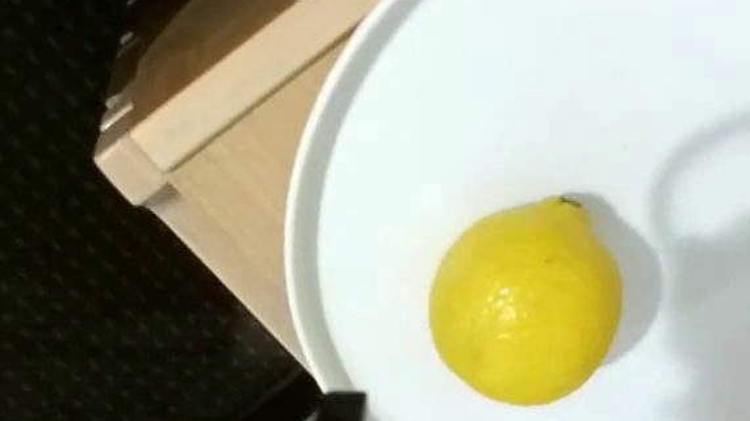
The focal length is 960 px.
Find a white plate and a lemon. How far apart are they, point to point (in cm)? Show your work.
White plate: at (640, 53), depth ≈ 35.2 cm
Lemon: at (523, 302), depth ≈ 32.3 cm
Gap across the image ≈ 10.2 cm
Depth gap = 35.2 - 32.3 = 2.9 cm
Straight-line distance = √(gap across the image² + depth gap²) = √(10.2² + 2.9²) = 10.6 cm
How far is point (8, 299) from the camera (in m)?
1.100
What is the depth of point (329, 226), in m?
0.350
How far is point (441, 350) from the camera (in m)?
0.339
